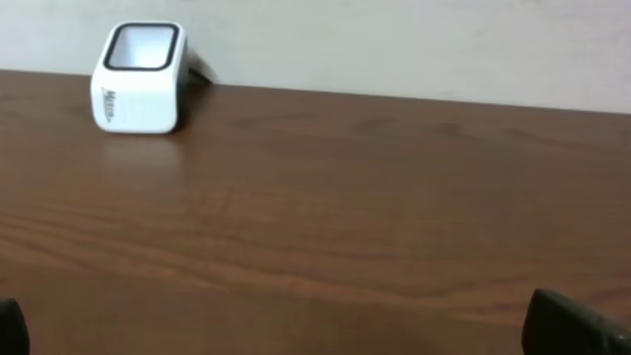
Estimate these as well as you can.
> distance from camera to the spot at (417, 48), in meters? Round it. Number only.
0.58
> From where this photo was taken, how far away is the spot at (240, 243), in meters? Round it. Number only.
0.36
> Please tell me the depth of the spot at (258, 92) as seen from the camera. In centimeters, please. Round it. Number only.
60
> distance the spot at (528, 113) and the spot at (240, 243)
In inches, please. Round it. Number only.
15
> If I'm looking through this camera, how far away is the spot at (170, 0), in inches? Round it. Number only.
22
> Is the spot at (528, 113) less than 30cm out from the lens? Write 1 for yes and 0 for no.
0
